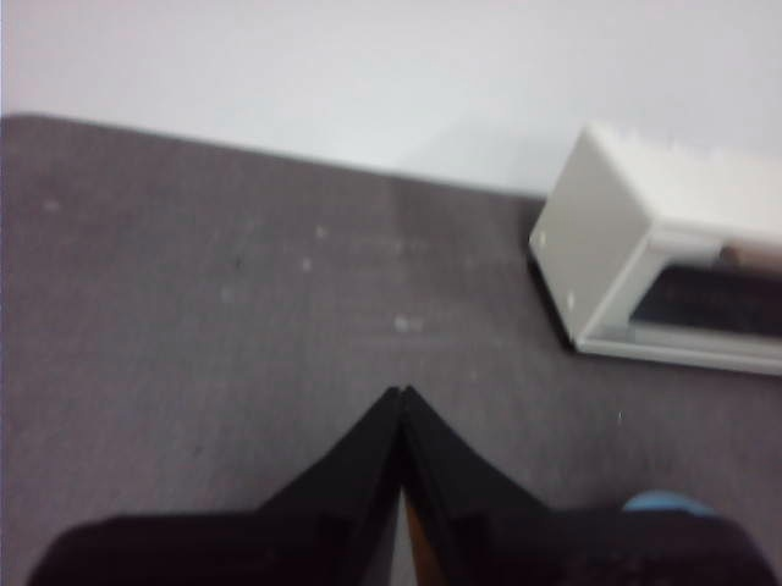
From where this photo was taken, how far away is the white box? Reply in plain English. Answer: Looking through the camera, the white box is about 51.5 centimeters away.
